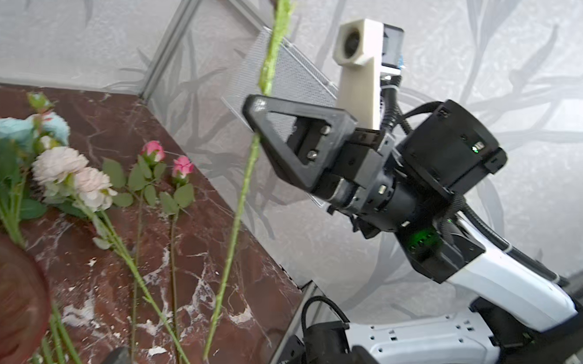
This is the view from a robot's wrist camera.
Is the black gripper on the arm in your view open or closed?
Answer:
It looks closed around a green stem.
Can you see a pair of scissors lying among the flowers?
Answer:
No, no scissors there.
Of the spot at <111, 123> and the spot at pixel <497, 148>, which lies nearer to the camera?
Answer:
the spot at pixel <497, 148>
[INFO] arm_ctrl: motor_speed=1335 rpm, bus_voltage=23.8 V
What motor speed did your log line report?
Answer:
The log reported a motor speed of 1335 rpm.
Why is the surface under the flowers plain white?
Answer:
It isn't plain white; it is a reddish-brown surface with a marble-like pattern.
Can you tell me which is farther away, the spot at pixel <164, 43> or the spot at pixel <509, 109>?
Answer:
the spot at pixel <164, 43>
